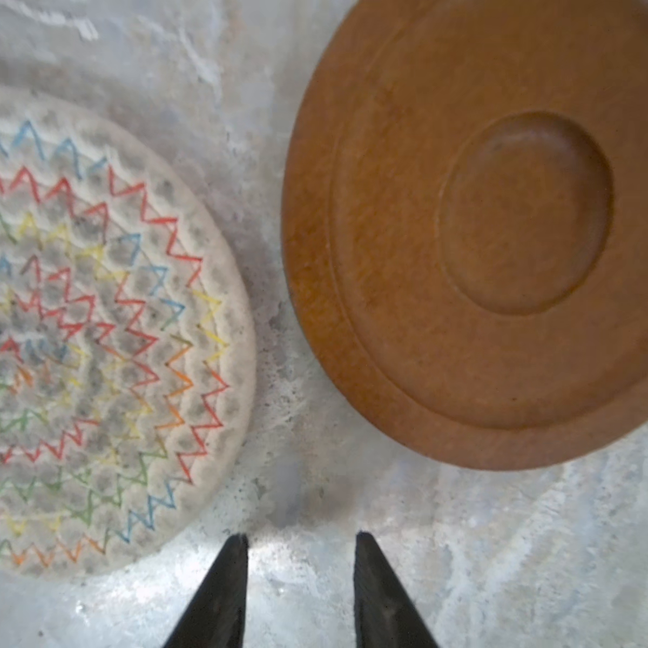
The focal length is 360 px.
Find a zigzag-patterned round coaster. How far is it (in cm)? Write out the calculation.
Location: (25, 329)
Endpoints: (23, 92), (23, 572)
Apparent size = 572 - 92 = 480 px
Actual size ≈ 10.5 cm
Distance from the camera = focal length * actual size / apparent size = 360 * 10.5 / 480 = 7.9 cm
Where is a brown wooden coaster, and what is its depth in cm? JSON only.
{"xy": [533, 165], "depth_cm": 8.5}
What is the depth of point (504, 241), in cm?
8.8
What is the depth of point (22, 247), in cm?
8.0
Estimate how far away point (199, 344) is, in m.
0.087
